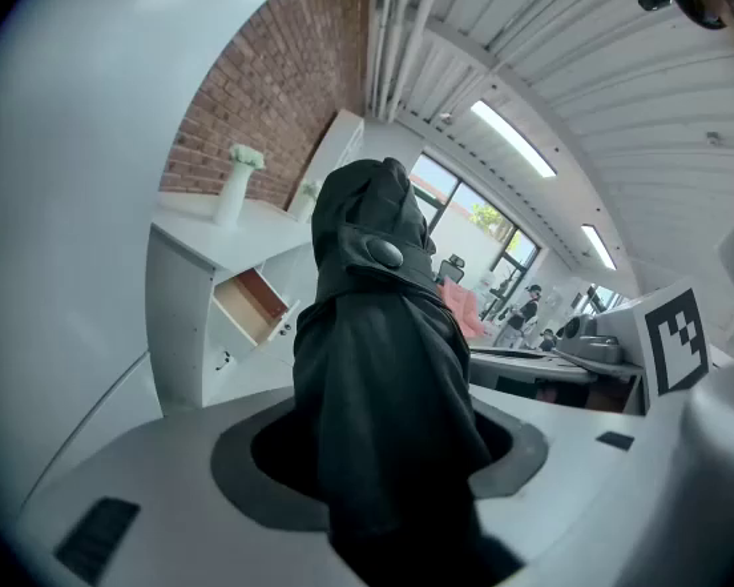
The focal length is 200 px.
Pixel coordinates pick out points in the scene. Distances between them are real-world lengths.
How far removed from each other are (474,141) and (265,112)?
3.066 metres

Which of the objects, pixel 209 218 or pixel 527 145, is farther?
pixel 527 145

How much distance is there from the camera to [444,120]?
1786 millimetres

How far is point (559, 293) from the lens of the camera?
3558mm

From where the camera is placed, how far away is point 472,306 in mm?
2711

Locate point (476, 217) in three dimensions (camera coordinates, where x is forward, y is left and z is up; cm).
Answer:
(351.2, -216.9, 150.5)

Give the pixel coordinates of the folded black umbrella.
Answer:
(382, 345)

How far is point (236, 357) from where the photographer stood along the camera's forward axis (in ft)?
1.947

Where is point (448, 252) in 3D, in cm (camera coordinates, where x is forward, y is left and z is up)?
(377.6, -163.0, 82.2)

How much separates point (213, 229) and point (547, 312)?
5.753 m

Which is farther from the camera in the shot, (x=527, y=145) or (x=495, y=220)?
(x=495, y=220)

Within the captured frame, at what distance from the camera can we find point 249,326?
28.06 inches

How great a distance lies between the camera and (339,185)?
113 mm

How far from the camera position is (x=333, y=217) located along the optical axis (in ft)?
0.348

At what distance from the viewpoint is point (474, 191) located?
3321 millimetres

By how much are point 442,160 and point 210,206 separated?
361.9cm

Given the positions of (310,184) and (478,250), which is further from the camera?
(478,250)

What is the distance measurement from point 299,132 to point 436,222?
9.601 feet
